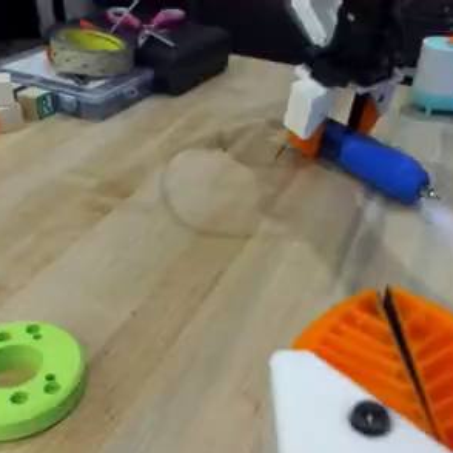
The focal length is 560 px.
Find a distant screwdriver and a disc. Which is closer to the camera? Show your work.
Distant screwdriver: at (376, 161), depth ≈ 58.3 cm
Disc: at (10, 375), depth ≈ 36.5 cm
Comparison: 36.5 < 58.3
Answer: disc
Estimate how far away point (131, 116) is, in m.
0.724
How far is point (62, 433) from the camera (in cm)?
33.6
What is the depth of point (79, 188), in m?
0.570
